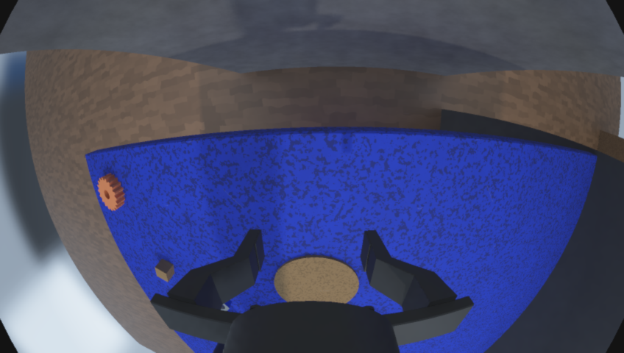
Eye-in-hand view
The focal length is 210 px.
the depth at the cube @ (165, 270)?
approx. 233 millimeters

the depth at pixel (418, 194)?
approx. 189 millimeters

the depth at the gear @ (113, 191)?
approx. 194 millimeters

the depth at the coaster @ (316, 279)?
approx. 229 millimeters

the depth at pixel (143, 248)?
approx. 247 millimeters

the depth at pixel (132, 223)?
approx. 231 millimeters

